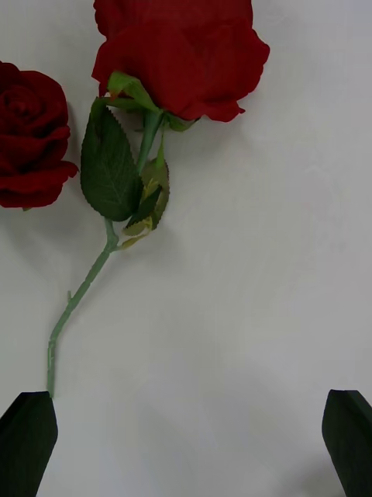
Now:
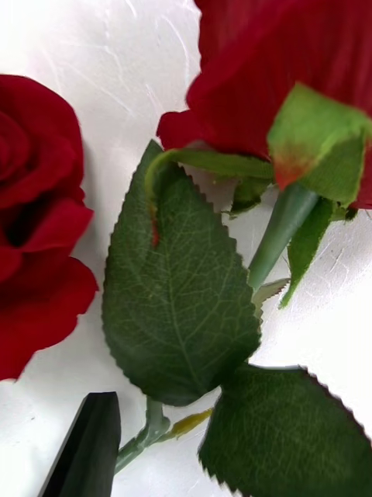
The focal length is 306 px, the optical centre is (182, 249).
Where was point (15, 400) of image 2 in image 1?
[45, 247]
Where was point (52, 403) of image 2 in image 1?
[65, 246]
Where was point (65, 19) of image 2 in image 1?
[51, 39]
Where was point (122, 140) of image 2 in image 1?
[86, 99]
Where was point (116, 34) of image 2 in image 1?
[77, 44]
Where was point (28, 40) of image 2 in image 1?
[34, 51]
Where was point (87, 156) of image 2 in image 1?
[69, 109]
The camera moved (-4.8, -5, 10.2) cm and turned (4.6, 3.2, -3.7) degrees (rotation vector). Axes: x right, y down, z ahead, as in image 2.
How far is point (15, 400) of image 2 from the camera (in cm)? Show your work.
In image 1: (45, 247)
Lens distortion: small
With the camera's turn undone = (45, 247) rotated by (-4.6, -3.2, 3.7) degrees = (23, 262)
Disparity in y = 262 - 400 = -138 px
Pixels from centre = 262 - 249 = 13 px
Depth = (focal length * move down - pixels from centre * move ahead) / disparity = (306 * (-5) - 13 * 10.2) / (-138) = (-1530 - 132.6) / (-138) = -1662.6 / (-138) = 12.0 cm
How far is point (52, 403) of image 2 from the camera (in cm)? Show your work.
In image 1: (65, 246)
Lens distortion: small
With the camera's turn undone = (65, 246) rotated by (-4.6, -3.2, 3.7) degrees = (44, 263)
Disparity in y = 263 - 403 = -140 px
Pixels from centre = 263 - 249 = 14 px
Depth = (focal length * move down - pixels from centre * move ahead) / disparity = (306 * (-5) - 14 * 10.2) / (-140) = (-1530 - 142.8) / (-140) = -1672.8 / (-140) = 11.9 cm
